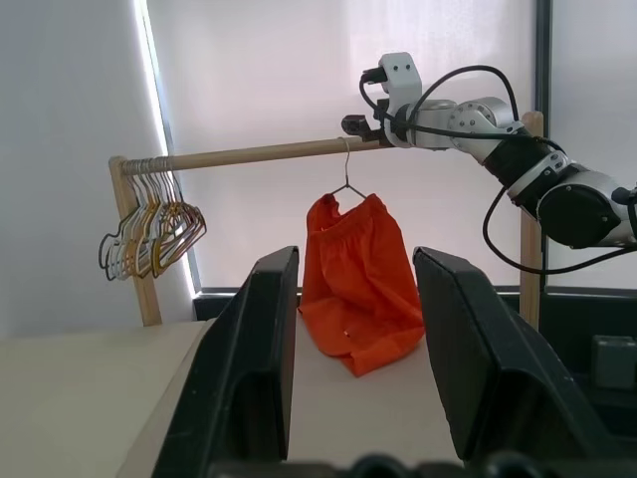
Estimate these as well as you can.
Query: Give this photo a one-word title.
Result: Laundry
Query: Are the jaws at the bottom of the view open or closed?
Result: The jaws are open, with a gap between them.
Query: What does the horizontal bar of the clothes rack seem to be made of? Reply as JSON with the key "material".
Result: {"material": "wood"}
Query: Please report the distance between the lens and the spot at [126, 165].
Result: The depth is 757 mm.
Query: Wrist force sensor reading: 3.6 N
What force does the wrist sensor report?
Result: 3.6 N
